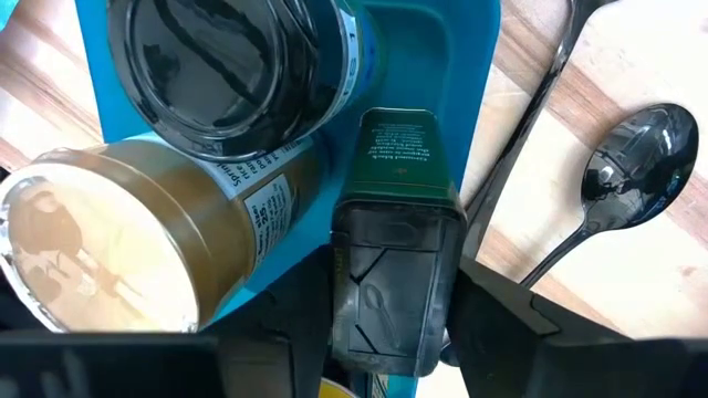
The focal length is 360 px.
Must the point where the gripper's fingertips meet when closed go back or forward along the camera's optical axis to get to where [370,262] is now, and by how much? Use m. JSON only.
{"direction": "back", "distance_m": 0.028}

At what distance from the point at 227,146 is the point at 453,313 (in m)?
0.07

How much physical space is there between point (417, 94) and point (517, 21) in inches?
1.91

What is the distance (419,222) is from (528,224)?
0.402ft

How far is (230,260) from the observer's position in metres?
0.09

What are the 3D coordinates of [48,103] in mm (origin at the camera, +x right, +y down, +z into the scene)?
(-179, -56, 208)

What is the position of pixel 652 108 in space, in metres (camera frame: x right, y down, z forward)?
(0.122, -0.037, 0.146)

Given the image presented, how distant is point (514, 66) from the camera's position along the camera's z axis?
0.15 m

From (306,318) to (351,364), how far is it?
2.9 cm

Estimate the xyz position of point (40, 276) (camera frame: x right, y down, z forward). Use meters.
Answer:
(-0.080, 0.020, 0.091)

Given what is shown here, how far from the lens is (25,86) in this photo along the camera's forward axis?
0.679 ft

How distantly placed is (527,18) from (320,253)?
12.7cm

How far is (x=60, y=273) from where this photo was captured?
9.1cm

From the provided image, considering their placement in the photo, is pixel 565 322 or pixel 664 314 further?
pixel 664 314

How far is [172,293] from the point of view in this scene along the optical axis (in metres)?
0.08

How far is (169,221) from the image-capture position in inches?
3.12

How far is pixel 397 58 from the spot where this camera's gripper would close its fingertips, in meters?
0.10

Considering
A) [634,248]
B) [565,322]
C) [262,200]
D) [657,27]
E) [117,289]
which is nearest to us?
[565,322]

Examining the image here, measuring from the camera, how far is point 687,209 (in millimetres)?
158

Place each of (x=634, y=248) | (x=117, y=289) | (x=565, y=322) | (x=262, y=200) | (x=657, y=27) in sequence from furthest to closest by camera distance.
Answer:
1. (x=634, y=248)
2. (x=657, y=27)
3. (x=262, y=200)
4. (x=117, y=289)
5. (x=565, y=322)

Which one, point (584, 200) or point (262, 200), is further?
point (584, 200)

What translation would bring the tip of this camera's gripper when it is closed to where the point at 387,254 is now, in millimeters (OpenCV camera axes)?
(-3, -6, -29)

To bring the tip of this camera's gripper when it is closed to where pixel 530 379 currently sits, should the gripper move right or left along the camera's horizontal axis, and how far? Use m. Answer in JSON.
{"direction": "right", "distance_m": 0.019}

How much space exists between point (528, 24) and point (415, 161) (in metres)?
0.10

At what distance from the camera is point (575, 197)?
16.6 cm

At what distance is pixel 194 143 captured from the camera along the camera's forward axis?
3.20 inches

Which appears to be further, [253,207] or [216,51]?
[253,207]
